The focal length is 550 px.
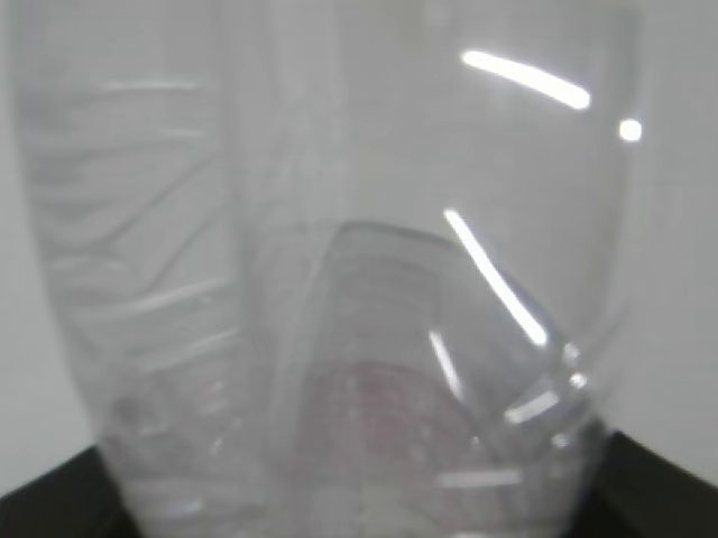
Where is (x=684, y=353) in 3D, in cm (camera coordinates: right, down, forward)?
(16.8, 5.5, 28.8)

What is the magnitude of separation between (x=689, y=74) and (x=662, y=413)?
18.4 centimetres

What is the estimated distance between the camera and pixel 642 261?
11.72 inches

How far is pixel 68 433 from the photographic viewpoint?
0.394 m

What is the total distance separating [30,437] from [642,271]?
398mm

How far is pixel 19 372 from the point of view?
0.367 meters

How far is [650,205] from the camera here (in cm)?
30.2

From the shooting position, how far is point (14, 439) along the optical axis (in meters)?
0.362

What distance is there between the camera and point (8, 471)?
35.4 centimetres

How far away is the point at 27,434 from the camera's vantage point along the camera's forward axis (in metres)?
0.373

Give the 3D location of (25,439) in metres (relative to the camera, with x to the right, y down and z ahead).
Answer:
(-0.223, 0.127, 0.369)

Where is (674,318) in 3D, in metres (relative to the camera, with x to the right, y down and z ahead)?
(0.163, 0.037, 0.289)

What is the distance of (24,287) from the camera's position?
0.374m

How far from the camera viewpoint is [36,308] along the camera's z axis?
1.253 ft
